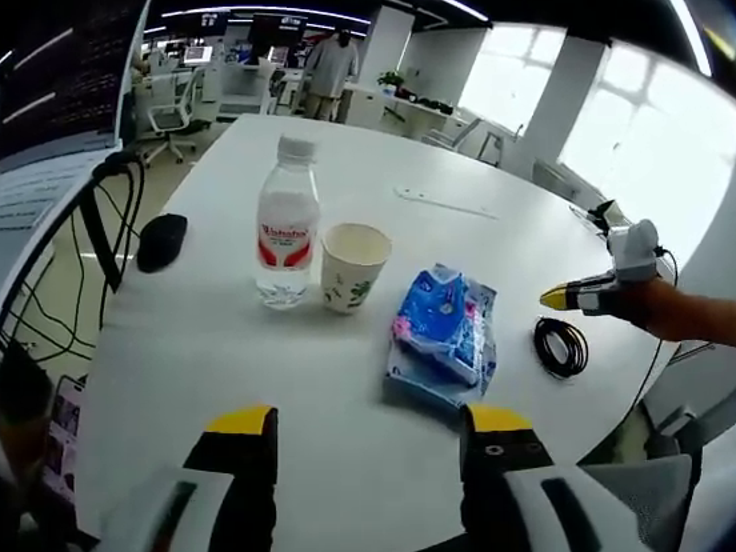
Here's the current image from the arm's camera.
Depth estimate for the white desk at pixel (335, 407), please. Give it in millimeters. 231 mm
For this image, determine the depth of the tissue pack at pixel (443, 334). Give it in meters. 0.294 m
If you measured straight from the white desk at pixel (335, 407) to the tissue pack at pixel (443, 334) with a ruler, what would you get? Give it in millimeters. 139 mm
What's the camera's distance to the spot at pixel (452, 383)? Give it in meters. 0.262 m
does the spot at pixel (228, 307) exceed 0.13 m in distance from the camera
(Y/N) Y
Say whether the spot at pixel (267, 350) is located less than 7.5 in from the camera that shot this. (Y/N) N
